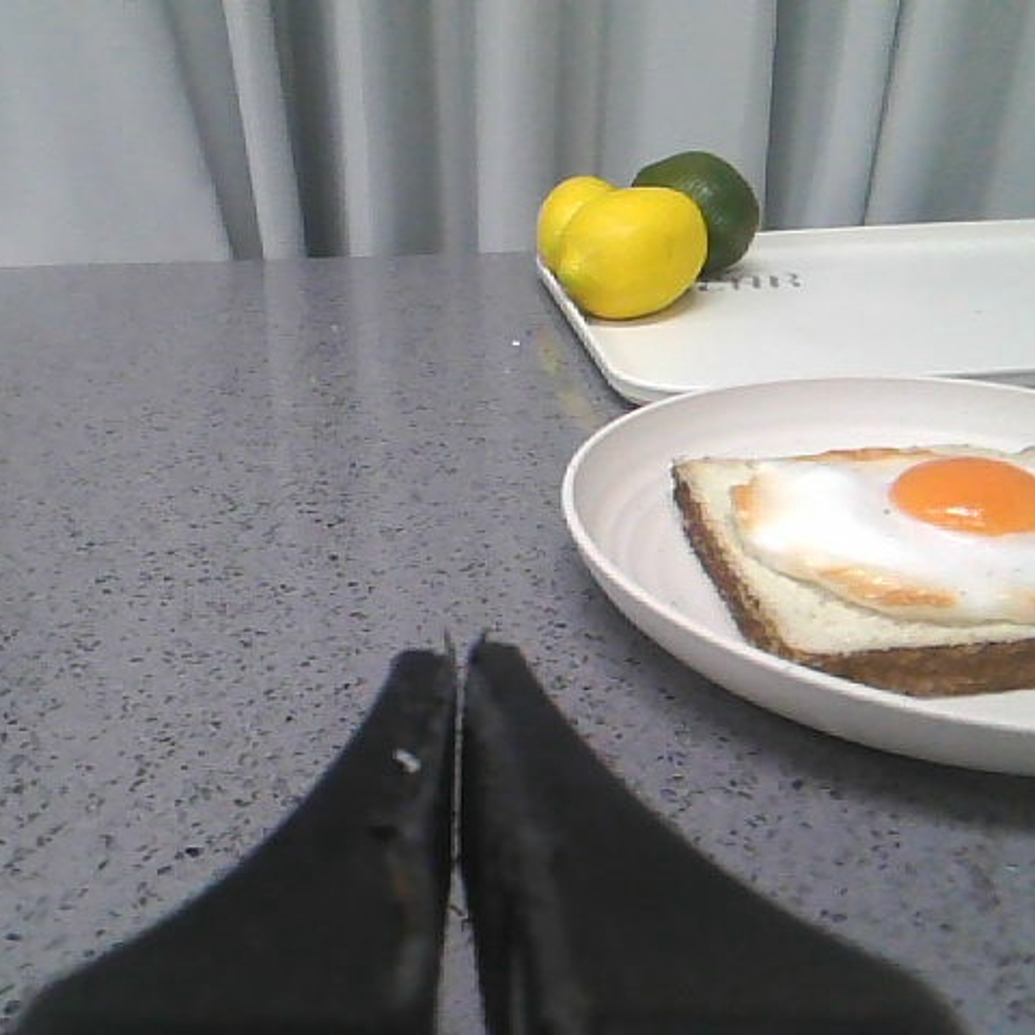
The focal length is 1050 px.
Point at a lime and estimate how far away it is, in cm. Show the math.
Pixel: (697, 173)
Edge pixels: (671, 158), (745, 253)
Apparent span = sqrt((745 - 671)^2 + (253 - 158)^2) = 120 px
Actual span: about 6.8 cm
Depth = focal length * actual span / apparent span = 1050 * 6.8 / 120 = 59.5 cm
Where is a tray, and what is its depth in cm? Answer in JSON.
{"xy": [1018, 300], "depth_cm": 54.6}
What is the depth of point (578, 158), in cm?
72.3
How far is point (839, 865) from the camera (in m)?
0.199
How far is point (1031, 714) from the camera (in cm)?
23.2
